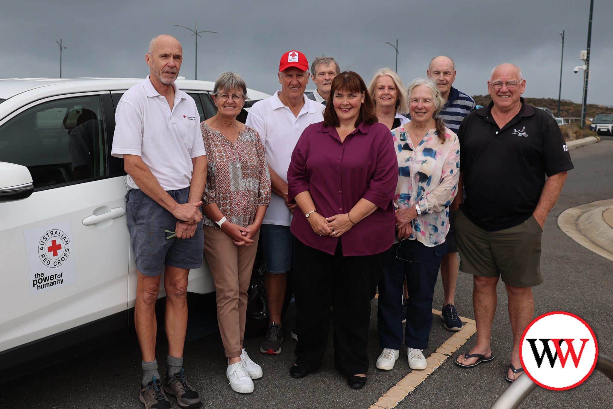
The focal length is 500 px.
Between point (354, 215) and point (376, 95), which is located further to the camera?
point (376, 95)

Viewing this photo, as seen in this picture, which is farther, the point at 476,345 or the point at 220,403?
the point at 476,345

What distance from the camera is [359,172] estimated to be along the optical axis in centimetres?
307

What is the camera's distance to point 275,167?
12.0 feet

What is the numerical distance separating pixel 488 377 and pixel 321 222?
154 centimetres

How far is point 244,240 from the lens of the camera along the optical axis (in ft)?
10.7

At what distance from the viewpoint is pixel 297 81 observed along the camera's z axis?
370 centimetres

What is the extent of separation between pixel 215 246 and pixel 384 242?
1.08 meters

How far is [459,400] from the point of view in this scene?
9.93ft

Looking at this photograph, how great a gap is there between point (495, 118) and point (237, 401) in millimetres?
2447

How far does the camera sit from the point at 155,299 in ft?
9.70

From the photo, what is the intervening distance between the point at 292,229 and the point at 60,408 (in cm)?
173

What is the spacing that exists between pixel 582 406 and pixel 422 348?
1028 mm

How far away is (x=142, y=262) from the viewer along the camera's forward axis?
9.18 feet

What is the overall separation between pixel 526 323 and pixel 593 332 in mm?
2750

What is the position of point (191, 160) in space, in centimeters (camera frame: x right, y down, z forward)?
(-69, -26, 303)

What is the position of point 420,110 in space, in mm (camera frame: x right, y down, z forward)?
(764, -631, 3363)

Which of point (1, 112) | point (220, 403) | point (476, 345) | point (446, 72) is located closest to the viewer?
point (1, 112)

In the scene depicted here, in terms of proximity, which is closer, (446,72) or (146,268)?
(146,268)

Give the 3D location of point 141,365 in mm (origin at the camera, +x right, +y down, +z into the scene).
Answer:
(-1135, 1103, 3445)

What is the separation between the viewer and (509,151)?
10.5 ft

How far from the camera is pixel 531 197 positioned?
3246 millimetres

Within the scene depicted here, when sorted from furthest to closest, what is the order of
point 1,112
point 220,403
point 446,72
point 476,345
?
point 446,72 > point 476,345 > point 220,403 > point 1,112
